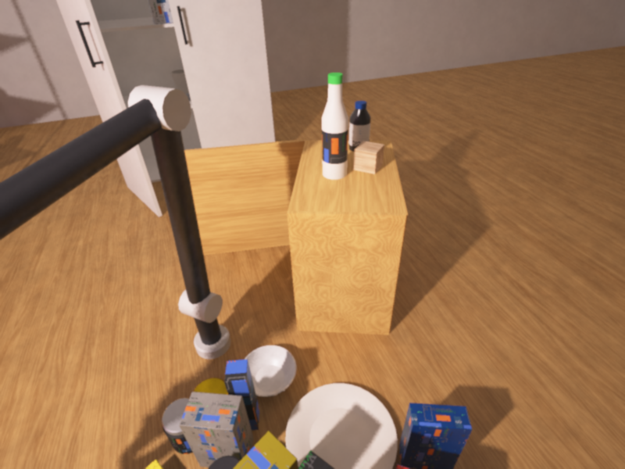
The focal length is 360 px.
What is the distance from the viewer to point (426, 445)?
65.4 centimetres

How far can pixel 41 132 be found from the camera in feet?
7.51

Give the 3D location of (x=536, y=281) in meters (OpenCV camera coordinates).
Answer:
(0.685, 0.145, 1.113)

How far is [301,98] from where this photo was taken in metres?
2.68

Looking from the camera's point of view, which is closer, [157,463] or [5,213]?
[5,213]

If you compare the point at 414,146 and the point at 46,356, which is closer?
the point at 46,356

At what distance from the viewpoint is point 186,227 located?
0.73 metres

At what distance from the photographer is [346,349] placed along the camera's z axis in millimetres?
942

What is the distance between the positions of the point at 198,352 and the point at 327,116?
2.159 feet

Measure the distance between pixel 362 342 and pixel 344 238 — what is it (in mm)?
328

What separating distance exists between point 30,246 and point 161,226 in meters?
0.46

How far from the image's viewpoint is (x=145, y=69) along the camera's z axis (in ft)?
5.58

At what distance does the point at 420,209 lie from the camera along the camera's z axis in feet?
4.78

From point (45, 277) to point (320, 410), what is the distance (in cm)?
101.3

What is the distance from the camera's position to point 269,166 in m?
1.10

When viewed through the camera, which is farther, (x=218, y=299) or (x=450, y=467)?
(x=218, y=299)

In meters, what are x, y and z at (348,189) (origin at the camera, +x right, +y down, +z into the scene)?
(0.083, -0.103, 0.836)
